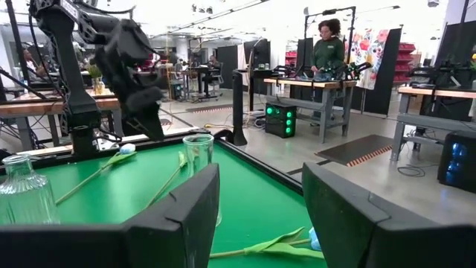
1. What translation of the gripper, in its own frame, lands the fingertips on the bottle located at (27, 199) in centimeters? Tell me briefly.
To get to the bottle located at (27, 199): 30.1 cm left, 14.8 cm down and 18.1 cm forward.
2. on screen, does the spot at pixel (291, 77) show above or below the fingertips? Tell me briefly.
In the photo, the spot at pixel (291, 77) is above the fingertips.
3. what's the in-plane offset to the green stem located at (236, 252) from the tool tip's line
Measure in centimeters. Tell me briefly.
Adjust 1.1 cm left and 20.8 cm down.
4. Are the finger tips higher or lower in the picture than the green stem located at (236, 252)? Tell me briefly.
The finger tips are higher in the picture.
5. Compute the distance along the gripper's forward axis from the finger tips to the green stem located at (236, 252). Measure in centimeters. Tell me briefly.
Around 15.0 cm forward.
